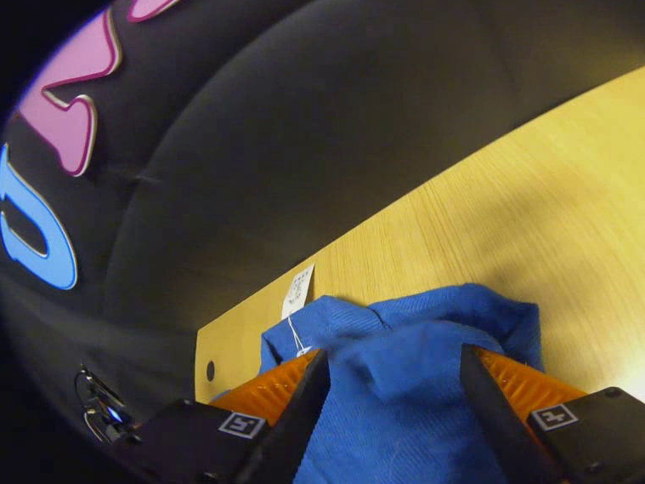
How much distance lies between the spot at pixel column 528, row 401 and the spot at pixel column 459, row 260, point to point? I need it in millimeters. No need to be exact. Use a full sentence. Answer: In the real scene, the spot at pixel column 528, row 401 and the spot at pixel column 459, row 260 are separated by 166 mm, point to point.
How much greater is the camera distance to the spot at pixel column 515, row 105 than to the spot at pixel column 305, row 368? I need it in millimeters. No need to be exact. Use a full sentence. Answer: The additional distance from the camera to the spot at pixel column 515, row 105, beyond the spot at pixel column 305, row 368, is 64 mm.
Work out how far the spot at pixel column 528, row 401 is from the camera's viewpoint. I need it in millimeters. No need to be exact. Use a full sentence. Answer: In this image, the depth of the spot at pixel column 528, row 401 is roughly 63 mm.
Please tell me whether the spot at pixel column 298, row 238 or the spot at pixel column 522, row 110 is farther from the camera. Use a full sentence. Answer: Comparing how far the spot at pixel column 298, row 238 and the spot at pixel column 522, row 110 are from the camera, the farther is the spot at pixel column 298, row 238.
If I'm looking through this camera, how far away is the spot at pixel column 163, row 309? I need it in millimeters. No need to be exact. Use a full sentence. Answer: The spot at pixel column 163, row 309 sits 568 mm from the camera.
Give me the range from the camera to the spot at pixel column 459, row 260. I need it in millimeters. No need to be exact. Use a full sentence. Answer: The spot at pixel column 459, row 260 sits 214 mm from the camera.
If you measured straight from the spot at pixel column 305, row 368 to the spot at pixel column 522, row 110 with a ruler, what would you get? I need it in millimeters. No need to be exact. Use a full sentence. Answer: The segment joining the spot at pixel column 305, row 368 and the spot at pixel column 522, row 110 has a length of 320 mm.
